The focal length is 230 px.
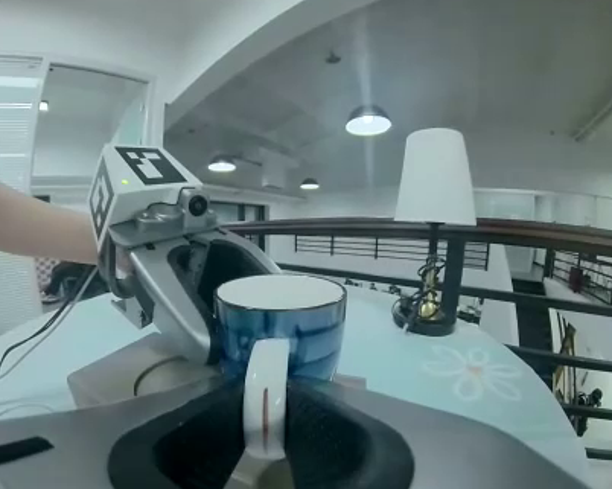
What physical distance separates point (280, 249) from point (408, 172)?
23.886 feet

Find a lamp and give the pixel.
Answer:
(436,223)

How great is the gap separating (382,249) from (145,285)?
6532mm

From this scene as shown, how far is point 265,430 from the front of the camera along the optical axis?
7.9 cm

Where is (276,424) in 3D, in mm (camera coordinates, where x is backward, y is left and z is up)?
(-80, 10, -76)

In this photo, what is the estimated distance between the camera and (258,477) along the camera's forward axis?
3.21 inches

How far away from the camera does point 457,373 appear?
0.27 metres

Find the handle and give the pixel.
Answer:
(268, 372)

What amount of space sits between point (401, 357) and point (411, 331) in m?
0.10

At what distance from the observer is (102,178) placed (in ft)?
0.43

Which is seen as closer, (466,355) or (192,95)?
(466,355)

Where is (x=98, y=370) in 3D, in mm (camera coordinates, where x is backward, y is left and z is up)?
(-134, 180, -110)

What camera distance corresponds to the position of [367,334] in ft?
1.33

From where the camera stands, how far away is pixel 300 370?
0.341ft

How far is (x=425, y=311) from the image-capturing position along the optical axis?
0.42 m

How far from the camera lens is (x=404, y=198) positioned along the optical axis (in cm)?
43.4

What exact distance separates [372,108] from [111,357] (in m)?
2.78

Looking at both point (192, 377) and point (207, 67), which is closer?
point (192, 377)

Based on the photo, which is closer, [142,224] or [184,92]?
[142,224]
